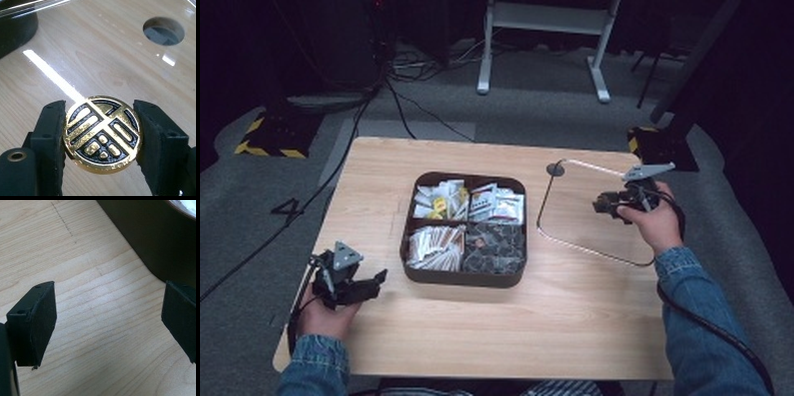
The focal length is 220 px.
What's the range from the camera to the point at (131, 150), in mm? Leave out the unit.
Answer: 81
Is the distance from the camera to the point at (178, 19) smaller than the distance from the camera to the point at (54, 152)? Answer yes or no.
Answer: No
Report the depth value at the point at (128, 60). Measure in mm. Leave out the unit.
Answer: 250
